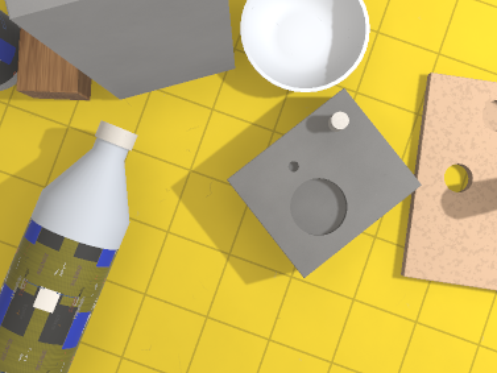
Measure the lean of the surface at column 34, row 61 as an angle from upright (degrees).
approximately 90 deg
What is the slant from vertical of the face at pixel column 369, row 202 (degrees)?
approximately 90 deg
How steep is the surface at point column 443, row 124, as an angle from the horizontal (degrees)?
approximately 0 deg
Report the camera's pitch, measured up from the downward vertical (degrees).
approximately 1 deg
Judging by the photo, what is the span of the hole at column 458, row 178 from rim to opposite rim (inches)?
approximately 1 inch
